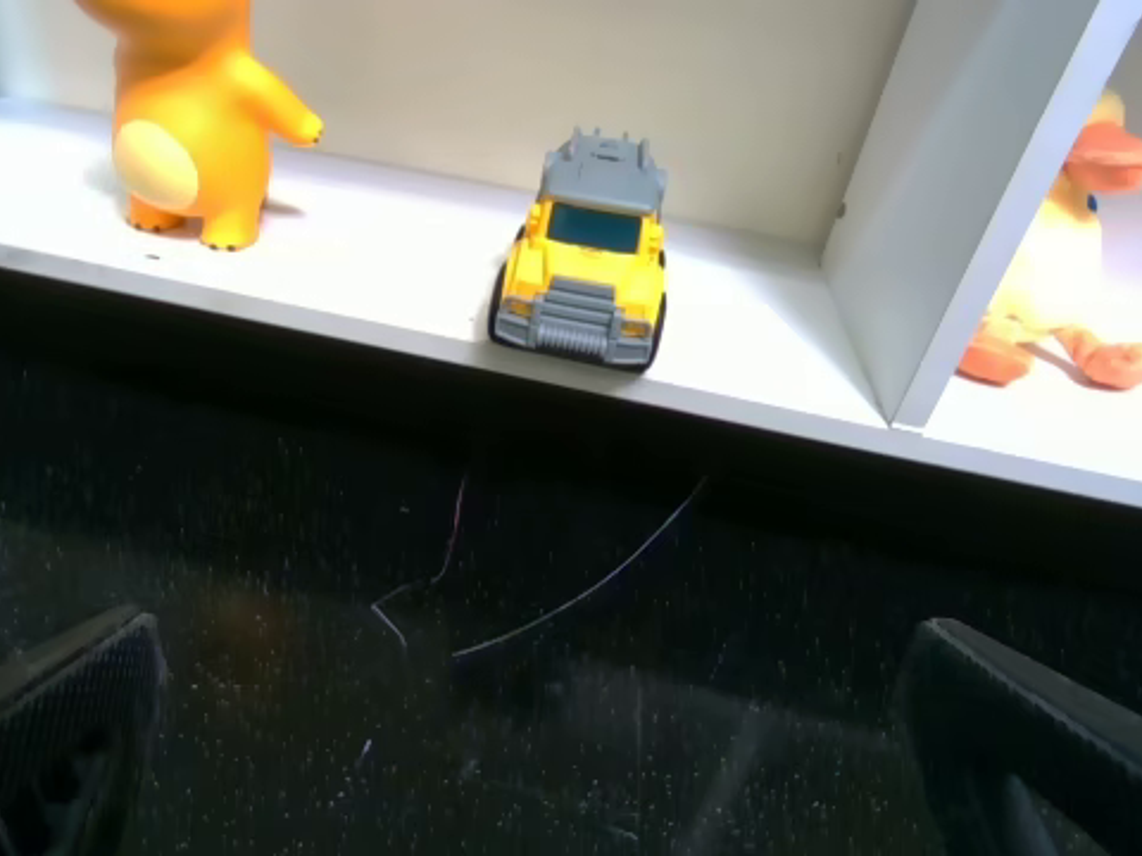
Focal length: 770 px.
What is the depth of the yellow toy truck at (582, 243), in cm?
27.7
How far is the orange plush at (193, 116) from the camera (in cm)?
31.0
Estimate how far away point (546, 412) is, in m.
0.441
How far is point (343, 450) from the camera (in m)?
0.389
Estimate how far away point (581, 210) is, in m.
0.265
